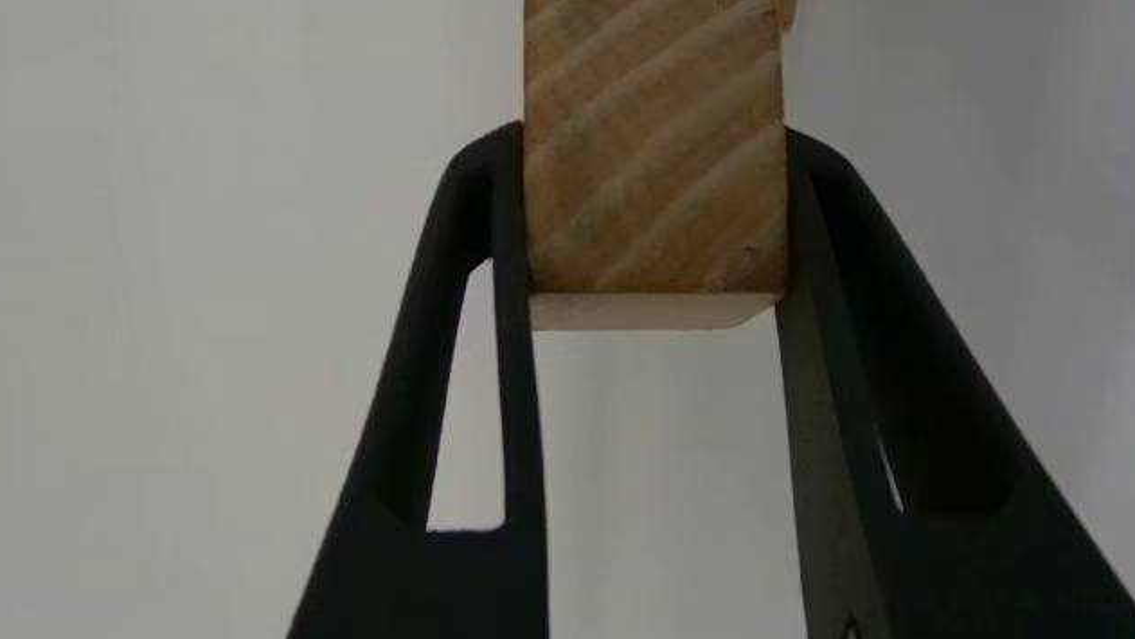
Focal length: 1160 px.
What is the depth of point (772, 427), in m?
0.243
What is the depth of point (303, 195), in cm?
22.9
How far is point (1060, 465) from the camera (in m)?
0.240
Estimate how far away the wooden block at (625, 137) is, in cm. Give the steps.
True span ~ 2.5 cm
Endpoints: (522, 137), (783, 137)
Span in pixels = 783 - 522 = 261 px
Depth = focal length * true span / span in pixels = 1160 * 2.5 / 261 = 11.1 cm
